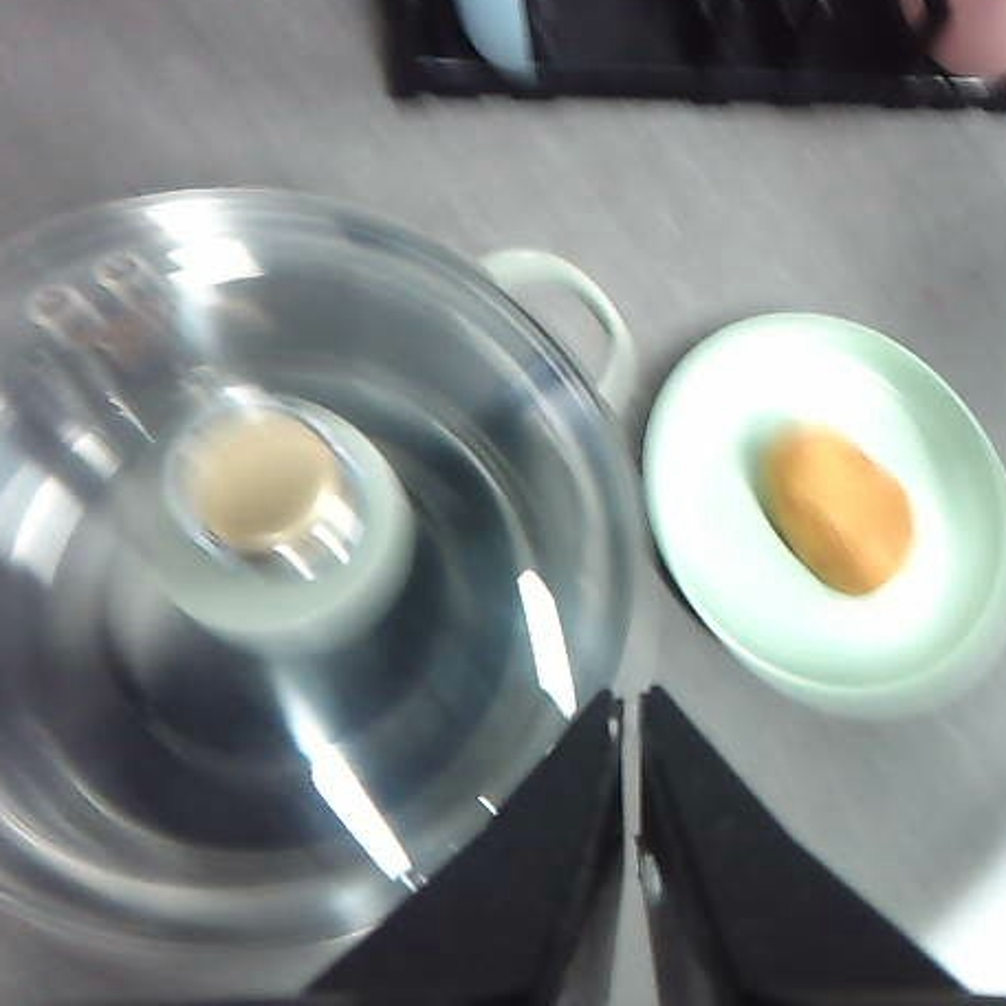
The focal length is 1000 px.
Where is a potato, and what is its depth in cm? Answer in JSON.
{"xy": [839, 509], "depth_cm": 49.4}
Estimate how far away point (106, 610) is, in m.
0.390
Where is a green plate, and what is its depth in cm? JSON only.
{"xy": [892, 652], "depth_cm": 51.8}
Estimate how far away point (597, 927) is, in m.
0.093
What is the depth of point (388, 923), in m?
0.077
